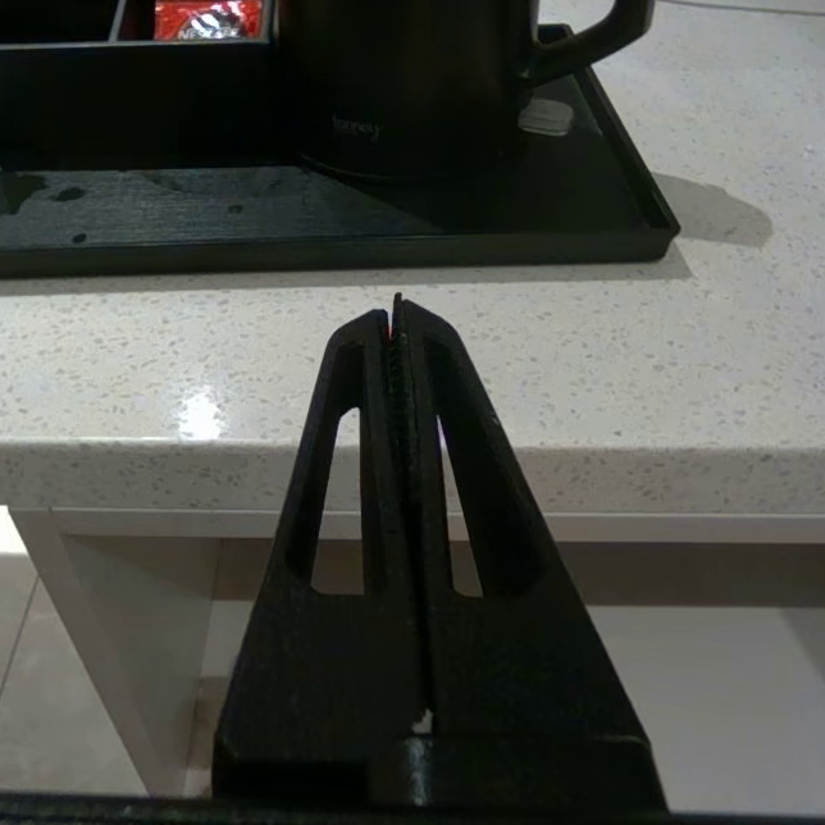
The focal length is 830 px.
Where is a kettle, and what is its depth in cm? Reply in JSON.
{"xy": [415, 60], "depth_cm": 36.5}
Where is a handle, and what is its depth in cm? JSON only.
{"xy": [557, 58], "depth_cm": 38.4}
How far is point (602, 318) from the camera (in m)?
0.327
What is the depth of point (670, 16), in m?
0.557
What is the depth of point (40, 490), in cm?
29.8
